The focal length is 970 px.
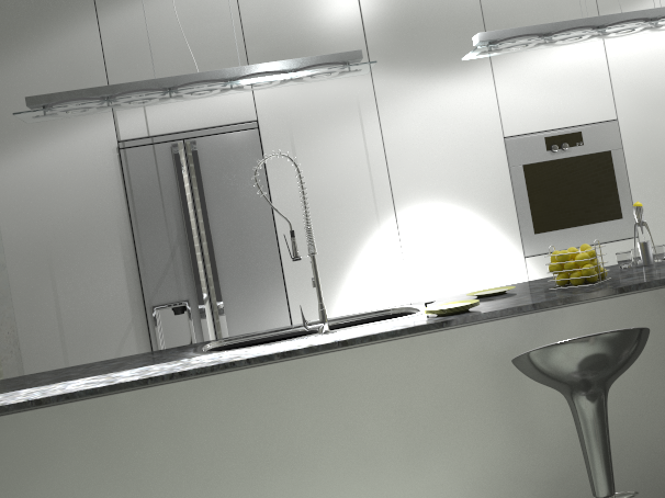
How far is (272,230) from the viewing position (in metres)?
5.35

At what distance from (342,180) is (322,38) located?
0.80 m

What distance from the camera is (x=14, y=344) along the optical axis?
5251 mm

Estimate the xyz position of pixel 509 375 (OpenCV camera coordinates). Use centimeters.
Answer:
(65, 47, 359)

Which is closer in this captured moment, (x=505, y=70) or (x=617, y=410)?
(x=617, y=410)

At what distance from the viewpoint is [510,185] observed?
553 centimetres

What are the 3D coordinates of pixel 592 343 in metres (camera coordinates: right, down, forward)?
(0.79, 0.29, 2.95)

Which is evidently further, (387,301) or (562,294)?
(387,301)

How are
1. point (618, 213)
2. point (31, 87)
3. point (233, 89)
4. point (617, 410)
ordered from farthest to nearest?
point (618, 213) > point (31, 87) > point (233, 89) > point (617, 410)

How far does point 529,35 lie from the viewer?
4186mm

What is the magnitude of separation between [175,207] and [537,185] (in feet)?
6.71

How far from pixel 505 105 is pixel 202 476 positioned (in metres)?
2.98

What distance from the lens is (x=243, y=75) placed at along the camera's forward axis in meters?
4.12

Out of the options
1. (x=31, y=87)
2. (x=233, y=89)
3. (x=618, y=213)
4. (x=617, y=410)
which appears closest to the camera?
(x=617, y=410)

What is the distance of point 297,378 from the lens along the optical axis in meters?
3.50

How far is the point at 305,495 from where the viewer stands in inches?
138

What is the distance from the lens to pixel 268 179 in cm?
538

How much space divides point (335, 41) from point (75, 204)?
1673 mm

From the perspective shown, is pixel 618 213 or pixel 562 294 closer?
pixel 562 294

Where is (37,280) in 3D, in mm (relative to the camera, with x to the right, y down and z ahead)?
(-1554, 161, 5261)

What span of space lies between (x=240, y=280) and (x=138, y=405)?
1.93 meters

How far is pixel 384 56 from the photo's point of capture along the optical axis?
17.9 feet

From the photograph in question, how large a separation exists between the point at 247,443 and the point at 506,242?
252 cm
